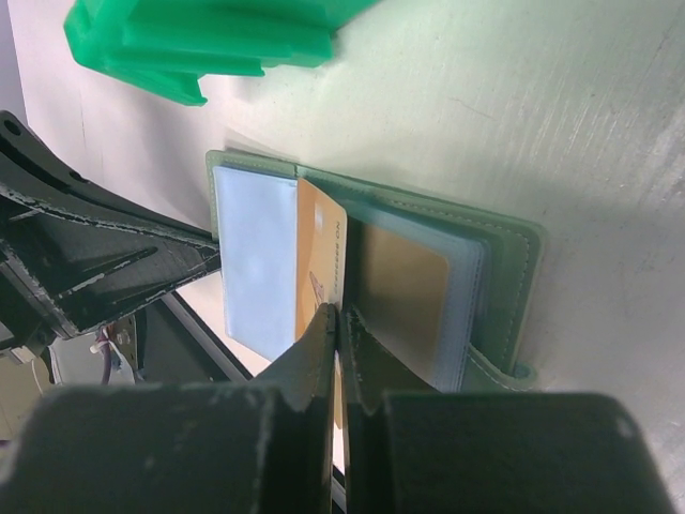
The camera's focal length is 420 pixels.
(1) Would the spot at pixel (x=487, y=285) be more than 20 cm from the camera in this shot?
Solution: no
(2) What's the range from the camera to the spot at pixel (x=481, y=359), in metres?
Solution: Its depth is about 0.124 m.
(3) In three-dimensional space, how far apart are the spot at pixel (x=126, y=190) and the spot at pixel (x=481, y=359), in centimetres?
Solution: Approximately 29.9 cm.
